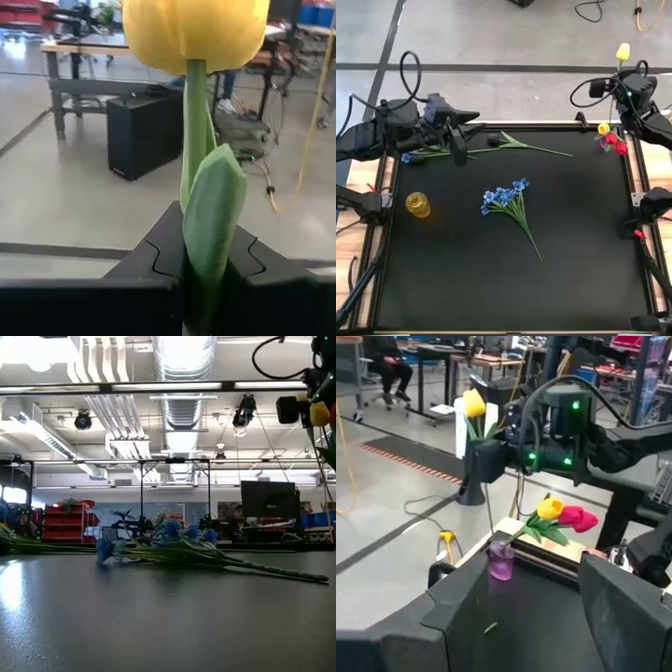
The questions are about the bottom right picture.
**Question:** would 80 cm of forward travel leave the gripper short of the yellow bud @ x=548, y=509
Answer in JSON.
**Answer:** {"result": false}

**Question:** Figure out whether the yellow bud @ x=548, y=509 lies left or right of the hand. Answer in JSON.
**Answer:** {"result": "right"}

